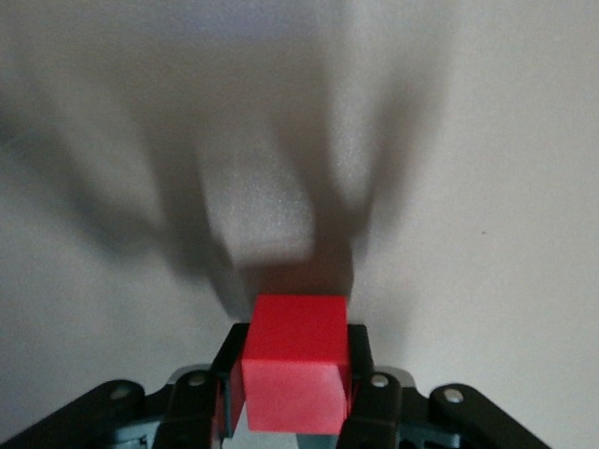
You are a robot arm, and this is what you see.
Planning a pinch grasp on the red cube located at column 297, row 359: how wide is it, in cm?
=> 3.3cm
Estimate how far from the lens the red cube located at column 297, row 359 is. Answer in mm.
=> 131mm
